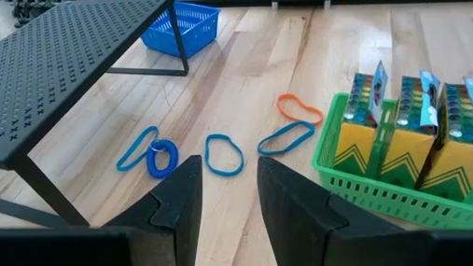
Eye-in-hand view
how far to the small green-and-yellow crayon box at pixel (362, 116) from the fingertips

176 mm

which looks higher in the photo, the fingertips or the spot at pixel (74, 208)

the fingertips

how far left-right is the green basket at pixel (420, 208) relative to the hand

right: 166 mm

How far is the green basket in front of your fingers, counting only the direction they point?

109 mm

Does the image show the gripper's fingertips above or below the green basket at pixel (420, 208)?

above

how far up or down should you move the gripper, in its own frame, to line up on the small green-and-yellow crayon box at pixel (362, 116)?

down: 24 mm

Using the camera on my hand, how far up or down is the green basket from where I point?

down: 97 mm

